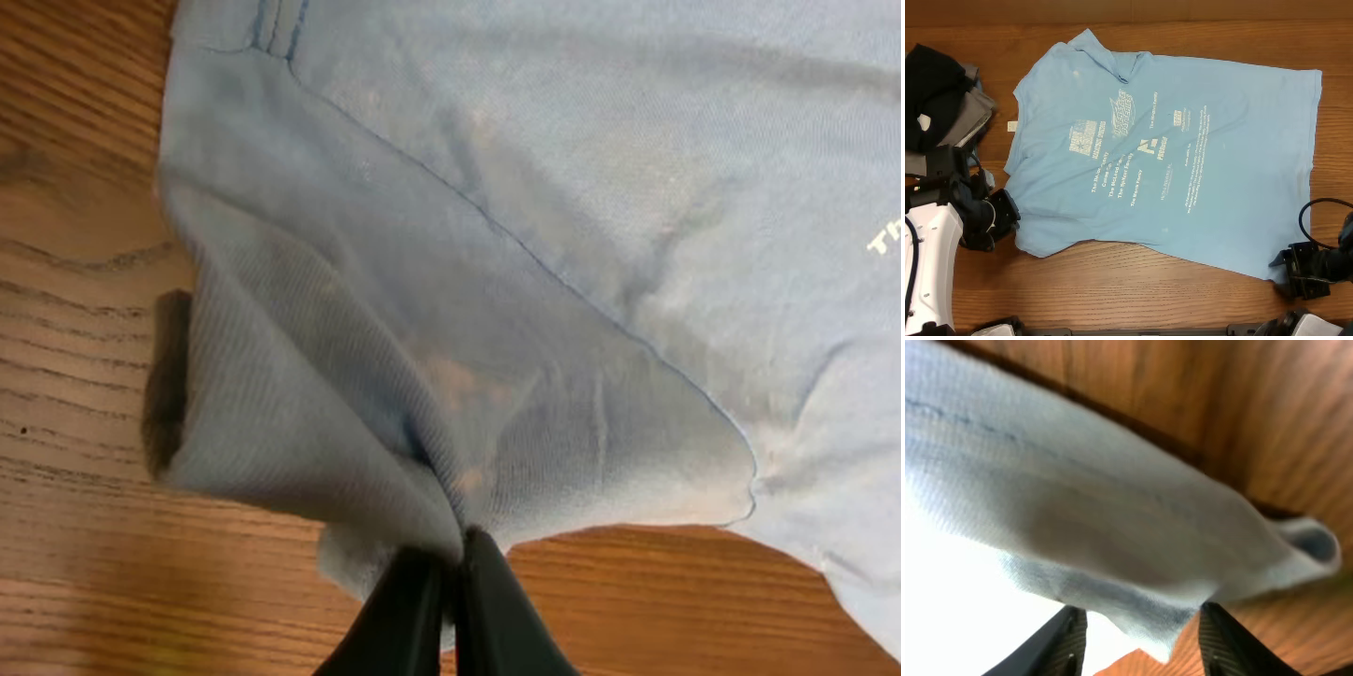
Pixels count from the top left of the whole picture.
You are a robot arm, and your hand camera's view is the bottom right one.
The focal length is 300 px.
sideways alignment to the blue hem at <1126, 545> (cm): left: 0.3
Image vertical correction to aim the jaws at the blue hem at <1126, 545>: up
